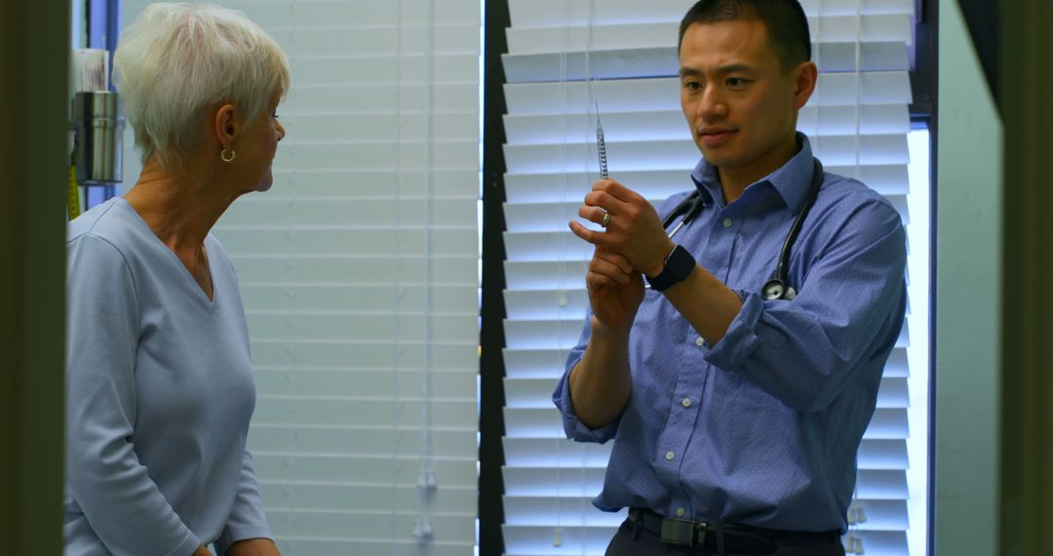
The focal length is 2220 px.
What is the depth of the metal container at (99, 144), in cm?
329.0
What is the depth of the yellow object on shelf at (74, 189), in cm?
323.2
